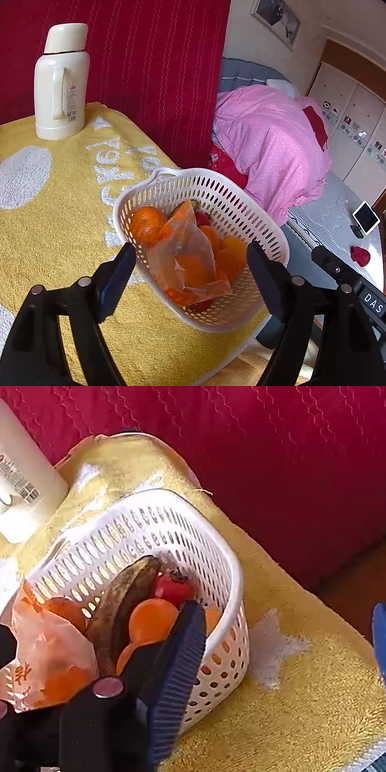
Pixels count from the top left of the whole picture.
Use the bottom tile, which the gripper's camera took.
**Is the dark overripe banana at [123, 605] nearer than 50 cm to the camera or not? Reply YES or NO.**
YES

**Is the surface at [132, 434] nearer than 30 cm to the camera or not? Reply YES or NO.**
NO

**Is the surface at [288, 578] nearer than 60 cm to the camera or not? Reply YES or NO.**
YES

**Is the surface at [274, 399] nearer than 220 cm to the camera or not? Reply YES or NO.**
YES

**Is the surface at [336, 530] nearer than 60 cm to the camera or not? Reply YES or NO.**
NO

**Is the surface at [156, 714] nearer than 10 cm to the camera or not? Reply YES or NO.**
YES

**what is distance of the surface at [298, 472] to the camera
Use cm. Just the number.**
95.8

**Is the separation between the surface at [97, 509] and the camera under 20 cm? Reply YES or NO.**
NO

